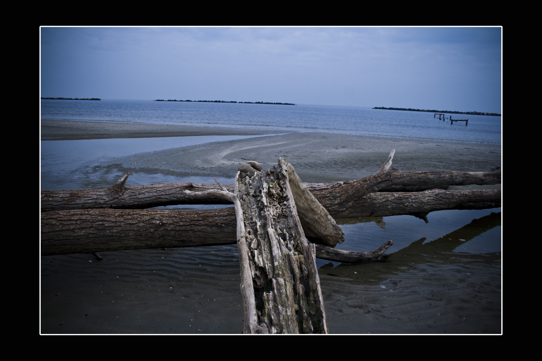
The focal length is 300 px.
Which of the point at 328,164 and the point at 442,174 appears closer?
the point at 442,174

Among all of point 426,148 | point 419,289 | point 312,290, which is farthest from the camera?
point 426,148

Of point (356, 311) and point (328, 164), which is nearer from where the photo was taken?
point (356, 311)

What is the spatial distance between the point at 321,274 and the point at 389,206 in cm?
210

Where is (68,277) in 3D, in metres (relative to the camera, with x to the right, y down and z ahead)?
(-2.61, 1.26, 3.86)

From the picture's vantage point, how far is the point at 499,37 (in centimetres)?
271

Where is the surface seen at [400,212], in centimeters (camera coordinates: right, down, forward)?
(236, 58, 543)

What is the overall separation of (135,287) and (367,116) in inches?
2553

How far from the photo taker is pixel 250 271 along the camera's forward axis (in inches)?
97.2

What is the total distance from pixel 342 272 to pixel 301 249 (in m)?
1.67

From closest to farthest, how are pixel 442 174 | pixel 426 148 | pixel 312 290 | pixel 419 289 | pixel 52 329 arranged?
pixel 312 290, pixel 52 329, pixel 419 289, pixel 442 174, pixel 426 148

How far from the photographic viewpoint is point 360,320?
10.3 ft

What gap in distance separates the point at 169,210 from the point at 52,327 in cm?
180

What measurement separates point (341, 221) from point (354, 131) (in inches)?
947

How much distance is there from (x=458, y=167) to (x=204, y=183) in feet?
35.5

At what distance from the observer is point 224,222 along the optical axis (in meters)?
4.11

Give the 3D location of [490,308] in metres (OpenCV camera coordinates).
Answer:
(2.48, 1.45, 3.38)

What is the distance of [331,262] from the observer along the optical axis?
4453mm

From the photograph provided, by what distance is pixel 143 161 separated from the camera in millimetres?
10891

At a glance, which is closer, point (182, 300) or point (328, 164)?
point (182, 300)

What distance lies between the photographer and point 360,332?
3.00m

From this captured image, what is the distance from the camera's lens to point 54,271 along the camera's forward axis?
4004 millimetres

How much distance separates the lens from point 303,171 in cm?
1024
